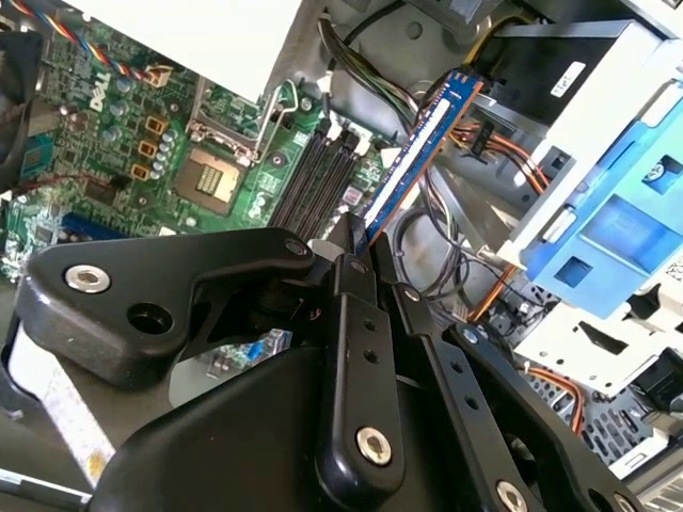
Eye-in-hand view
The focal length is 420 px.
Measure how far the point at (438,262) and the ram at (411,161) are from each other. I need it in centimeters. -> 21.7 cm.
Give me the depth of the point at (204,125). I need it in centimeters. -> 28.1 cm.
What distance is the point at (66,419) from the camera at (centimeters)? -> 6.3 cm.
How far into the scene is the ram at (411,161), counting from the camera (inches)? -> 5.7 in.
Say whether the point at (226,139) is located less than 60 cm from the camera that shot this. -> Yes.
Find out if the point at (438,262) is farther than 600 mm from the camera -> No.
